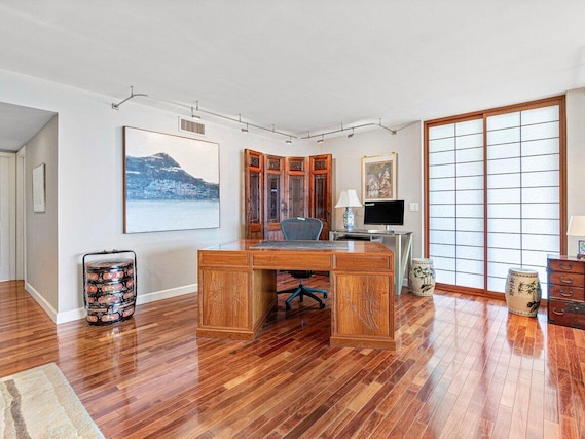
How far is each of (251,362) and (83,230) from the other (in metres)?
2.46

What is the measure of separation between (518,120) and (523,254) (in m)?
1.73

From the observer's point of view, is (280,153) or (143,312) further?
(280,153)

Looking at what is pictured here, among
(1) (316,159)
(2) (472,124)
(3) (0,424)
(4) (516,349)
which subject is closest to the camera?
(3) (0,424)

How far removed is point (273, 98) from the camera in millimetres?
3575

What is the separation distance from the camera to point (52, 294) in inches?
135

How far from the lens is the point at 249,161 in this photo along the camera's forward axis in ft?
15.6

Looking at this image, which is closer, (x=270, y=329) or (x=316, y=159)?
(x=270, y=329)

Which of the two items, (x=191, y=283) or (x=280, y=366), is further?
(x=191, y=283)

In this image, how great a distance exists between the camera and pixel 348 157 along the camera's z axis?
532cm

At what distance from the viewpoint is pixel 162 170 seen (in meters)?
3.95

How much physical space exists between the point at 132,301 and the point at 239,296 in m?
1.43

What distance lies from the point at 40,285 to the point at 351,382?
13.4 ft

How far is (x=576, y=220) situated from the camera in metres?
2.84

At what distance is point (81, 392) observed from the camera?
1965 mm

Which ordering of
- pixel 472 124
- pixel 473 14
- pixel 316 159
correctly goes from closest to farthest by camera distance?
pixel 473 14, pixel 472 124, pixel 316 159

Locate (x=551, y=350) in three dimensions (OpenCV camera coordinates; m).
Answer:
(2.16, 1.09, 2.40)

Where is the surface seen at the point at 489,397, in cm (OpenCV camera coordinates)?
(123, 111, 181)

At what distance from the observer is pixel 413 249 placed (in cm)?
453

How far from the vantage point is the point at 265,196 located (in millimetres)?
5036

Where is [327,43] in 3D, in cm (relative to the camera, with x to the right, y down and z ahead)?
(29, -141, 238)

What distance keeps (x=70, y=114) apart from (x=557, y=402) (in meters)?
4.79

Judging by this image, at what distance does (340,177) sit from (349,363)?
3.70 metres
